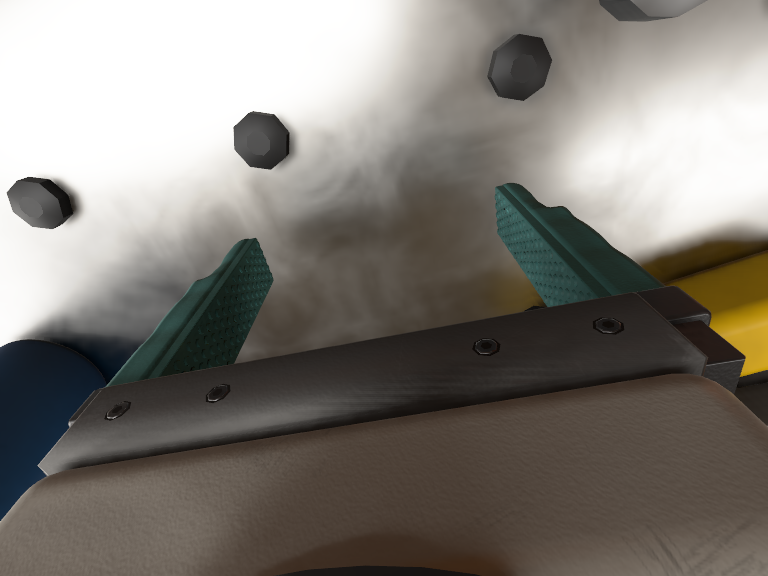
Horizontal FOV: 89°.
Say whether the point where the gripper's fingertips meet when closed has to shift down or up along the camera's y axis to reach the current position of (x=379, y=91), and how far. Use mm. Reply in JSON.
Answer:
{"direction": "up", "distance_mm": 72}

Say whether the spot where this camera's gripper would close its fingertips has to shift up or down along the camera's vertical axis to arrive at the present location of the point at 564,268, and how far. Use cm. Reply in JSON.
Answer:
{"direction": "down", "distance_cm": 1.9}

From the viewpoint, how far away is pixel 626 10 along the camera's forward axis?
0.418 feet

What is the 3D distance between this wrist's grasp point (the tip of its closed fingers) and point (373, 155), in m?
0.052

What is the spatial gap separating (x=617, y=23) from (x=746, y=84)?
0.249 ft

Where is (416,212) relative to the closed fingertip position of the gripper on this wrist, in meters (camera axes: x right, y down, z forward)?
(0.022, -0.019, 0.040)

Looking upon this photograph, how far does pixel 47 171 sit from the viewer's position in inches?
8.25

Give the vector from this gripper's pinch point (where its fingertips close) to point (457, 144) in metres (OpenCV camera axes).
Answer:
(0.042, -0.051, 0.021)

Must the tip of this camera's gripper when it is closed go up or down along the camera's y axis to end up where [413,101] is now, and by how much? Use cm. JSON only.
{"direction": "up", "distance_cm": 6.9}

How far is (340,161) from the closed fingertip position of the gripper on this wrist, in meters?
0.054

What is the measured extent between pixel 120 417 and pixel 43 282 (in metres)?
0.236

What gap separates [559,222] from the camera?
0.127 m

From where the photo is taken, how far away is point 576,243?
113mm

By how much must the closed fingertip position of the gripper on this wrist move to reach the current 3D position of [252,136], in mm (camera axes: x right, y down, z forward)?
(-62, -50, 7)

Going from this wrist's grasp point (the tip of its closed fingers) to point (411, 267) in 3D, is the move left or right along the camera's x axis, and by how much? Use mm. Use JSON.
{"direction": "right", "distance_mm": 20}

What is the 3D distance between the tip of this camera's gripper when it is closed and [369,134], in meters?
0.058

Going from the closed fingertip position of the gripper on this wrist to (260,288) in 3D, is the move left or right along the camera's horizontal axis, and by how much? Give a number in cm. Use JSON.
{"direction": "left", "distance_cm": 5.3}

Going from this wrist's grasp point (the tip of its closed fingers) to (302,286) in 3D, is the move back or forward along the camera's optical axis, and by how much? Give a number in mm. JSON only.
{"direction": "forward", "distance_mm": 63}

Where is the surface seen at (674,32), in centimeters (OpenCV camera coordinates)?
(13.5, -11.9, 18.2)

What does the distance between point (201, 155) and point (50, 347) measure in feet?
0.569
